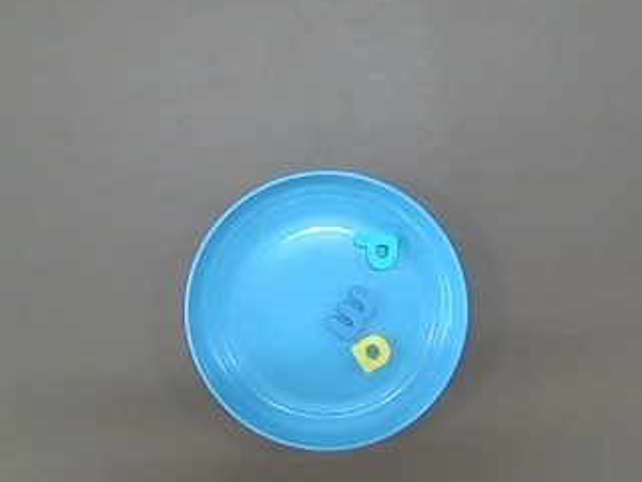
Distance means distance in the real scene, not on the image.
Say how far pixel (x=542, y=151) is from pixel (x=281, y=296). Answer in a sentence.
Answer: The distance is about 21.3 centimetres.
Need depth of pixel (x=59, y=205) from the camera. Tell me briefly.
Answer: 56.0 centimetres or so.
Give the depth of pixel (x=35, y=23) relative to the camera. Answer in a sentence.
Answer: The depth is 55.3 centimetres.
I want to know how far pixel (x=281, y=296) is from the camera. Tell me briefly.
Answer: Roughly 56.0 centimetres from the viewpoint.
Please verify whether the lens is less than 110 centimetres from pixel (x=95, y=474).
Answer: yes
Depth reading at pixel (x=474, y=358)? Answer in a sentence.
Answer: That's 56.6 centimetres.
